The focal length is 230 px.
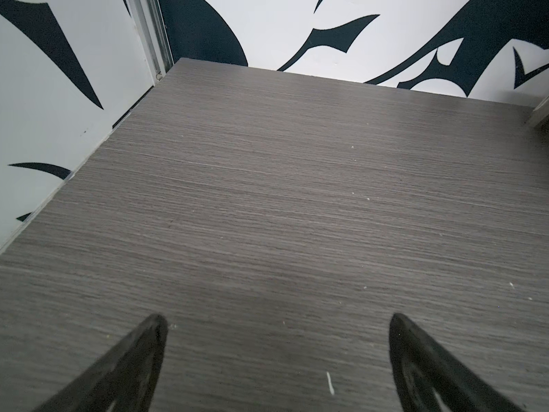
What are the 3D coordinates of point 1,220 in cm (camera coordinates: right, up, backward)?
(-27.4, -1.3, -23.2)

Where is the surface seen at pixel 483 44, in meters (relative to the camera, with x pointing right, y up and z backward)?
(0.315, 0.228, -0.336)

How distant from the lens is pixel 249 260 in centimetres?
18.2

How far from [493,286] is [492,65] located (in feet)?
1.189

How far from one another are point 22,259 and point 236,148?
0.195 metres

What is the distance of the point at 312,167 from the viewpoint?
24.8 cm

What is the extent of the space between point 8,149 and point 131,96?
0.633 feet

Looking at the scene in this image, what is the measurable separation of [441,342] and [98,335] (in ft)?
0.722

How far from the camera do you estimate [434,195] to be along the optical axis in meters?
0.232

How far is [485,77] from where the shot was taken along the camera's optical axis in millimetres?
367

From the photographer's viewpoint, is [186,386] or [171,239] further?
[171,239]

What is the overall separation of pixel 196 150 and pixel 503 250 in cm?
30.4

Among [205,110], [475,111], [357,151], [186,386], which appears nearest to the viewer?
[186,386]

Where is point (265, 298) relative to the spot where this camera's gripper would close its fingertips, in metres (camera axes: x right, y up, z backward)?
(-0.006, -0.014, -0.069)

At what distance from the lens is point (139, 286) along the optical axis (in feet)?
0.543

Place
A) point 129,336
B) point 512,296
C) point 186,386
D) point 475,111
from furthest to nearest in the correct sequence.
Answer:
point 475,111 → point 512,296 → point 186,386 → point 129,336

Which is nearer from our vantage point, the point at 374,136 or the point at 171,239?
the point at 171,239

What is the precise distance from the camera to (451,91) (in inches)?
15.25

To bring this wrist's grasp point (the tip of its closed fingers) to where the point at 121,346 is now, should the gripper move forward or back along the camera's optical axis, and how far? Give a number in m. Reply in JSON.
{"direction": "back", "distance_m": 0.017}

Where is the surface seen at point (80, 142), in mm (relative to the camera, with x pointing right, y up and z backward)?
(-256, 79, -300)

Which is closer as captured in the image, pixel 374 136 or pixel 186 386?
pixel 186 386

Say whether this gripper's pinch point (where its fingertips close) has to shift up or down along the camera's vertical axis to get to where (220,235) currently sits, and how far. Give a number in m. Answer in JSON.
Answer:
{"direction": "up", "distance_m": 0.025}

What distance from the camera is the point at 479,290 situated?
17.7 cm

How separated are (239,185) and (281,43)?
0.918 feet

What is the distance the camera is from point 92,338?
146mm

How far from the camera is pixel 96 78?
307 mm

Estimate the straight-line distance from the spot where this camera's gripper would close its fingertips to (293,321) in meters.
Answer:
0.068
